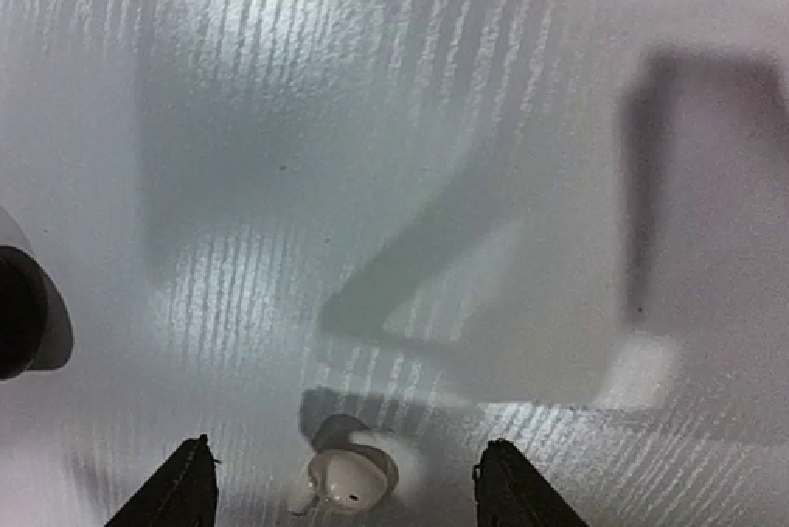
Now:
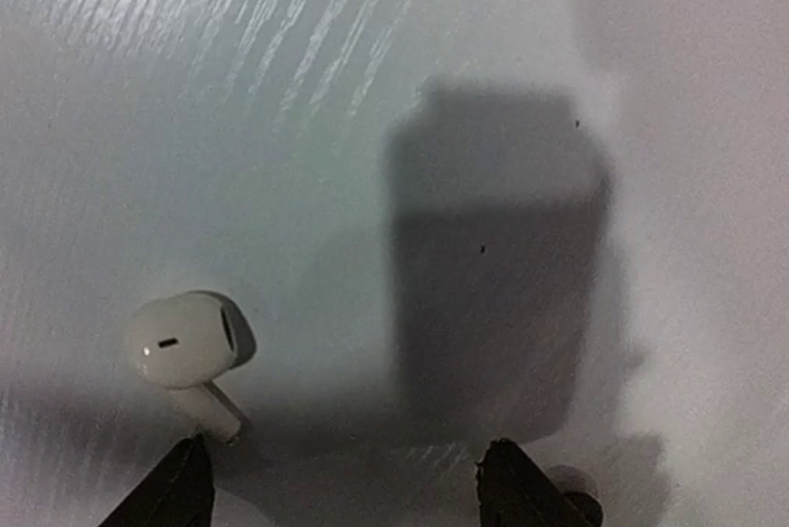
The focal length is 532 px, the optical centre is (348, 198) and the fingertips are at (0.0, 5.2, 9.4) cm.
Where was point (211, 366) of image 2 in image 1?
[370, 496]
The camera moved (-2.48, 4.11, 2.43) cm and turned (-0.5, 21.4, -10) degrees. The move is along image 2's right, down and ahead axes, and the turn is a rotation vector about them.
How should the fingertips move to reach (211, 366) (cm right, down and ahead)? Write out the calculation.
Match in image 1: (370, 496)
Lens distortion: too large to triangulate
Depth ≈ 8.3 cm
Right of the camera ≈ -2.3 cm
Down from the camera ≈ 2.8 cm
Offset = (right, down, depth) - fingertips = (-2.3, 2.8, 8.3) - (0.0, 5.2, 9.4) = (-2.3, -2.4, -1.1) cm
If I closed now, would that point be between the fingertips? no
